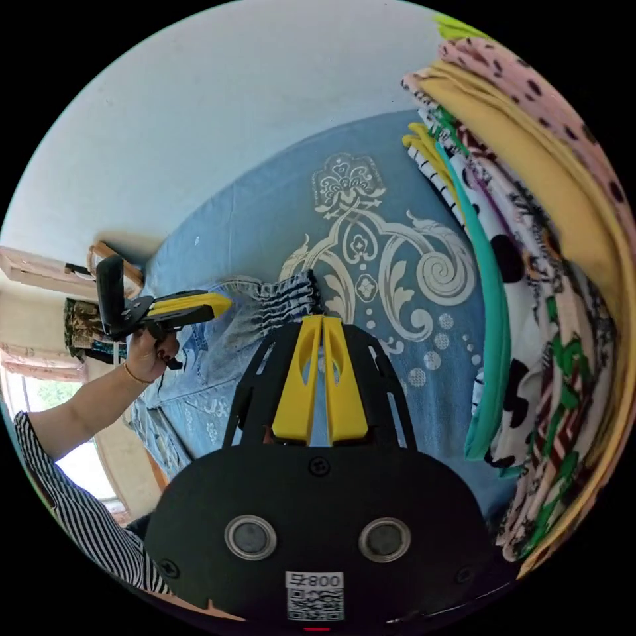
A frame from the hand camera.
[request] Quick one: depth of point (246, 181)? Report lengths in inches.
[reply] Approximately 12.3in.
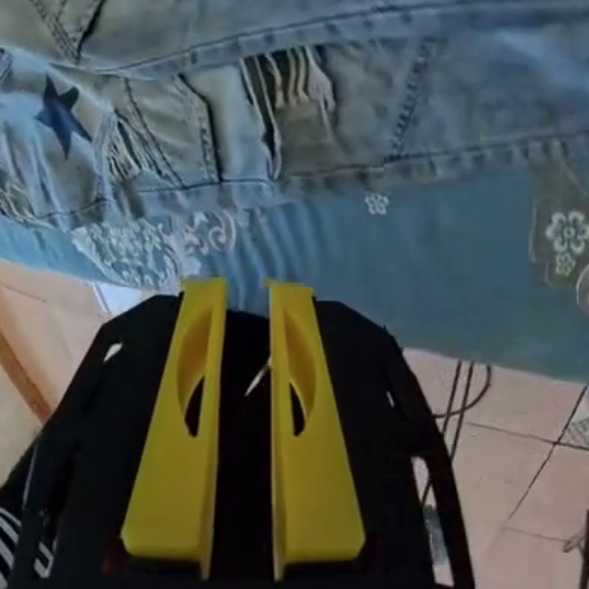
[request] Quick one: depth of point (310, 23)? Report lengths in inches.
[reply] Approximately 11.4in.
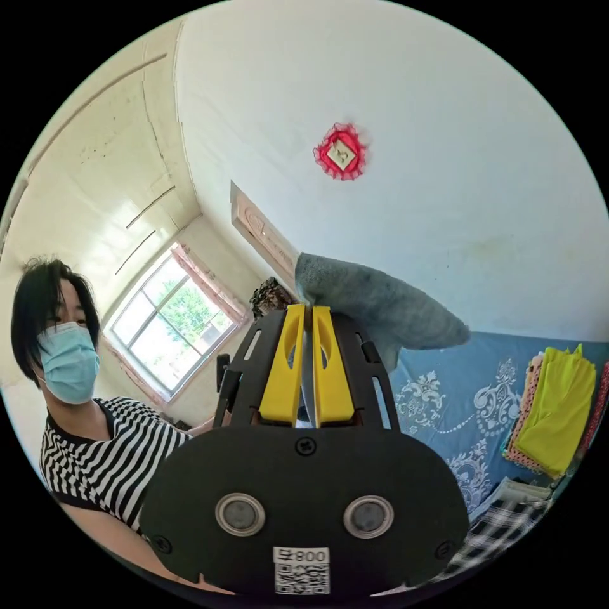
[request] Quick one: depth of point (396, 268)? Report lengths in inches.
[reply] Approximately 37.2in.
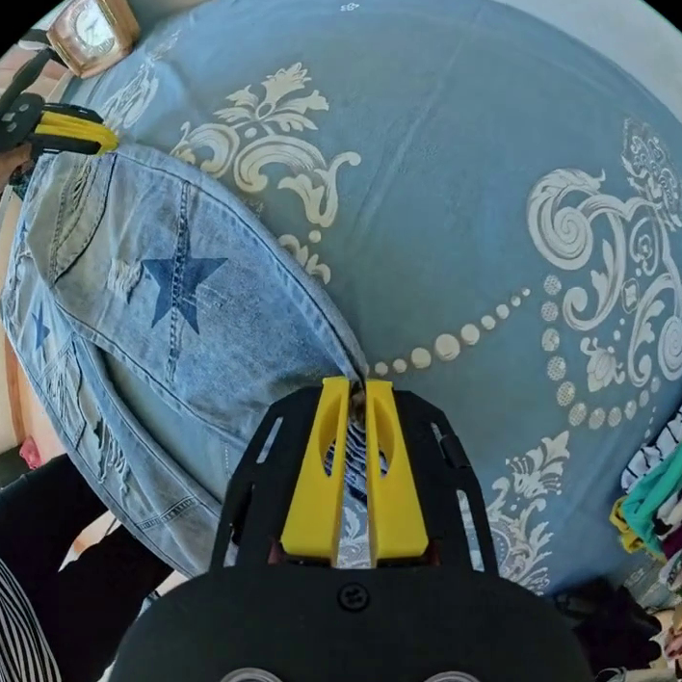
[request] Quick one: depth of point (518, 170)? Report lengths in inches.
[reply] Approximately 6.2in.
